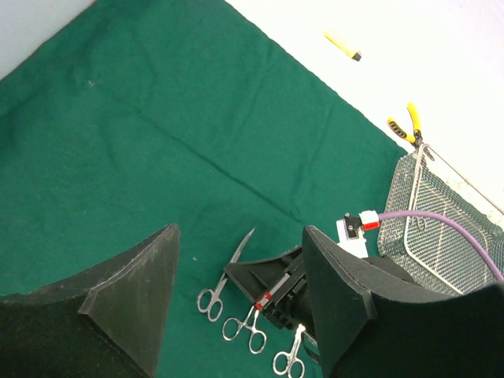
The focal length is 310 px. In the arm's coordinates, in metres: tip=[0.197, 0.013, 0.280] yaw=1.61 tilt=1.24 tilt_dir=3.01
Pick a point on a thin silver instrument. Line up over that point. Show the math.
Thin silver instrument: at (216, 301)
Going straight down, the gripper lands at: (151, 272)
Error right in the image ~ 0.086 m
Error up in the image ~ -0.033 m
Image right, in the arm's axes = (cos(yaw), sin(yaw)) = (cos(1.61), sin(1.61)) = (-0.039, 0.999)
Image up, in the arm's axes = (-sin(yaw), cos(yaw)) = (-0.999, -0.039)
Move = error right * image right + error up * image up = 0.086 * (-0.039, 0.999) + (-0.033) * (-0.999, -0.039) = (0.030, 0.087) m
New position = tip + move = (0.197, 0.013) + (0.030, 0.087) = (0.227, 0.100) m
Distance to move = sqrt(0.030**2 + 0.087**2) = 0.092 m
Lined up already (within 0.02 m)? 0.092 >= 0.02, so no
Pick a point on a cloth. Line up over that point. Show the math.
Cloth: at (160, 113)
Going straight down, the gripper lands at: (151, 272)
Error right in the image ~ -0.012 m (as if seen from straight overhead; perspective puts the point's pixel right of the landing spot)
Error up in the image ~ 0.220 m
Image right, in the arm's axes = (cos(yaw), sin(yaw)) = (cos(1.61), sin(1.61)) = (-0.039, 0.999)
Image up, in the arm's axes = (-sin(yaw), cos(yaw)) = (-0.999, -0.039)
Move = error right * image right + error up * image up = -0.012 * (-0.039, 0.999) + 0.220 * (-0.999, -0.039) = (-0.219, -0.021) m
New position = tip + move = (0.197, 0.013) + (-0.219, -0.021) = (-0.022, -0.008) m
Distance to move = sqrt((-0.219)**2 + (-0.021)**2) = 0.220 m
Lined up already (within 0.02 m)? 0.220 >= 0.02, so no
